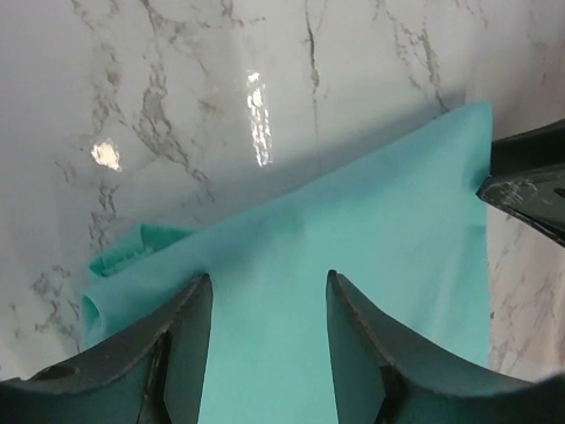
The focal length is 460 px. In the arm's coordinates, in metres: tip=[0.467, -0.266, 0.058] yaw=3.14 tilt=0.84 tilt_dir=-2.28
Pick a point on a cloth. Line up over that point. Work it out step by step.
Cloth: at (393, 250)
Going straight down, the gripper lands at: (235, 268)
Gap right in the image: about 0.095 m
Gap up in the image: about -0.014 m (as if seen from straight overhead; perspective puts the point's pixel above the landing spot)
Image right, in the arm's axes = (cos(yaw), sin(yaw)) = (cos(3.14), sin(3.14)) = (-1.000, 0.002)
Image up, in the arm's axes = (-sin(yaw), cos(yaw)) = (-0.002, -1.000)
Move = gap right * image right + gap up * image up = 0.095 * (-1.000, 0.002) + (-0.014) * (-0.002, -1.000) = (-0.095, 0.014) m
Target = tip + move = (0.467, -0.266) + (-0.095, 0.014) = (0.372, -0.252) m
Distance to move = sqrt((-0.095)^2 + 0.014^2) = 0.096 m
Lined up before moving (within 0.02 m)? 0.096 >= 0.02, so no
